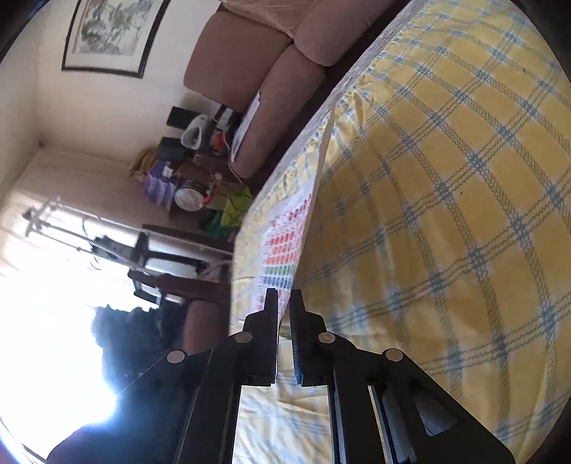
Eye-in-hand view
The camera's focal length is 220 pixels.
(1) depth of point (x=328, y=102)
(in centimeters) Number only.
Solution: 27.3
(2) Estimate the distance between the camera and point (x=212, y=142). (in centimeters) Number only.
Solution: 112.8
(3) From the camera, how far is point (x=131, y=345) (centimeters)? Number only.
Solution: 73.2
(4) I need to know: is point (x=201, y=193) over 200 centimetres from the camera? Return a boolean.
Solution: False
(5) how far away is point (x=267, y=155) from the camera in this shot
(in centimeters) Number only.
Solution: 87.9
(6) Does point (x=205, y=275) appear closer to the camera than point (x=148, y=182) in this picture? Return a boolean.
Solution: True
